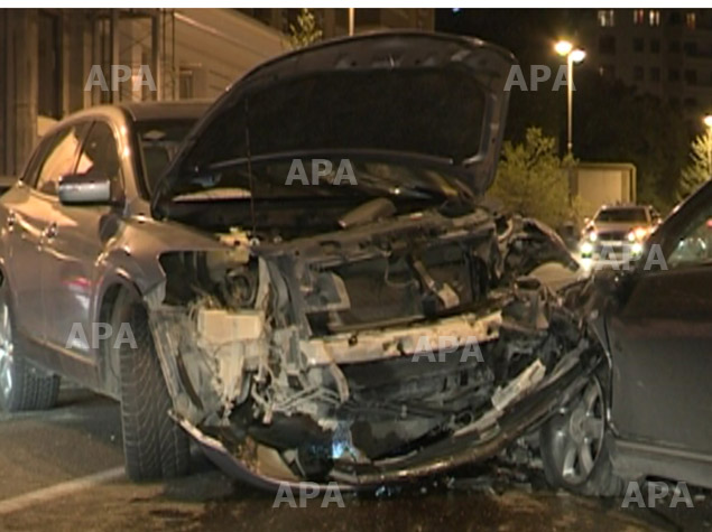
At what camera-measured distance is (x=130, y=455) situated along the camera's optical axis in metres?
6.58

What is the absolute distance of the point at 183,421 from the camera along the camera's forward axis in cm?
612

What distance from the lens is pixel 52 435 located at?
8.12m

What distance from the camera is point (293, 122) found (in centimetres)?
684

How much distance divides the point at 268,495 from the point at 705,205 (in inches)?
102

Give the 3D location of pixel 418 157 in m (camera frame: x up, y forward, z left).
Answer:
(0.62, 7.26, -0.36)

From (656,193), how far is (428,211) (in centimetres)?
6476

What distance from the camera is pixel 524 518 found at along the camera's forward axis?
594 centimetres

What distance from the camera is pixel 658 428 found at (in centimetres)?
552

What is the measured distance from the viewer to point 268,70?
20.4 ft

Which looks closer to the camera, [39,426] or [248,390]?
[248,390]

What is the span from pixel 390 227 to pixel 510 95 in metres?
1.24

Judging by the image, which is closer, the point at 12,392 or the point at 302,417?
the point at 302,417

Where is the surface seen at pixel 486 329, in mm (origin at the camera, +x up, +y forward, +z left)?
(-315, 6301, -640)

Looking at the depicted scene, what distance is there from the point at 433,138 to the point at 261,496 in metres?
2.20

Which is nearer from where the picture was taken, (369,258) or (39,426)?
(369,258)

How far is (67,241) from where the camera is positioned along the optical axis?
7516 mm

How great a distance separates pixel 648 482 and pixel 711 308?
5.06 ft

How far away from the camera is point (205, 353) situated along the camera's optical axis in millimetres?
6195

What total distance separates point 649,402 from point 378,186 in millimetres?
2534

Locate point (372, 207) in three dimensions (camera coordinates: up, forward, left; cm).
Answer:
(32, 704, -9)
